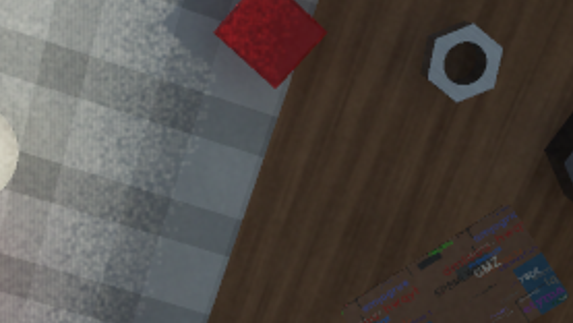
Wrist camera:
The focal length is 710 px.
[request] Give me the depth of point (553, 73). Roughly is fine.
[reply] 285 millimetres.
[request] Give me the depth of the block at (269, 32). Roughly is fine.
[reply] 257 millimetres.
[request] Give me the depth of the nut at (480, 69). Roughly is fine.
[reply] 275 millimetres.
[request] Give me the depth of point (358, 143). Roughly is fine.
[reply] 290 millimetres.
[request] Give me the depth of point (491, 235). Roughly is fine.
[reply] 302 millimetres.
